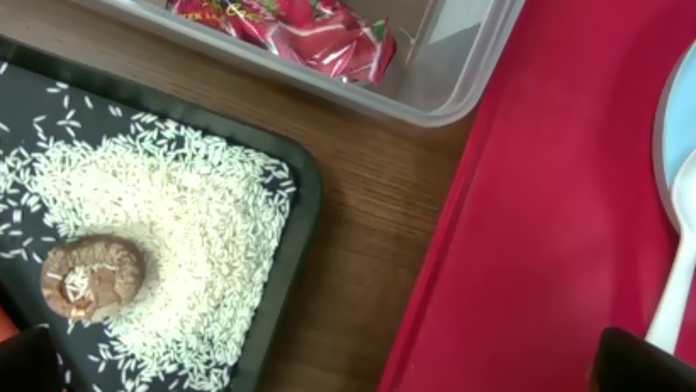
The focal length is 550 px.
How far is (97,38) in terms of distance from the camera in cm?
27.7

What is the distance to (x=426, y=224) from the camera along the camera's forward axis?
1.011ft

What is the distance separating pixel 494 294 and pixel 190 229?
0.558ft

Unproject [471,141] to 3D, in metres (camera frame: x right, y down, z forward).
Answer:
(0.067, -0.030, 0.305)

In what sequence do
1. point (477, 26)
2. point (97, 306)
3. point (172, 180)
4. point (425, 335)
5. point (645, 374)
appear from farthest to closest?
point (425, 335)
point (172, 180)
point (97, 306)
point (477, 26)
point (645, 374)

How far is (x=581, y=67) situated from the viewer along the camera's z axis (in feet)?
1.044

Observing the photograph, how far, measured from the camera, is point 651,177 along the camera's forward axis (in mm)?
328

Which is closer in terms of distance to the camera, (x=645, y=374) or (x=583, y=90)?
(x=645, y=374)

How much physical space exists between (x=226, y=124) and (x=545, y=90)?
0.592ft

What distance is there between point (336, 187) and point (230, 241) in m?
0.063

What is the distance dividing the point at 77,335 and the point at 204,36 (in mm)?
168

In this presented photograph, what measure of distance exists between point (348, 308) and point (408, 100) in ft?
0.382

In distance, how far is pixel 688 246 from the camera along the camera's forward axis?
0.308 metres

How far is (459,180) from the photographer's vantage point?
0.999 feet

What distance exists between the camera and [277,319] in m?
0.281

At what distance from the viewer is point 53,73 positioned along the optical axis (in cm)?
26.8

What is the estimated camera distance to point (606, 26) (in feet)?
1.049

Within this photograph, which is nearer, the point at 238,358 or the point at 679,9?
the point at 238,358

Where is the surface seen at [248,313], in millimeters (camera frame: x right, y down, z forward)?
(-52, 61, 290)

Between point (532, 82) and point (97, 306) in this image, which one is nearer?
point (97, 306)

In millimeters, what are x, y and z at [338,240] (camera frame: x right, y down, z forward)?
(-5, 24, 301)

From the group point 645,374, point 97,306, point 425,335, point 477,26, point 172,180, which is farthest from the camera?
point 425,335

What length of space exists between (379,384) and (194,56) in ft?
0.665
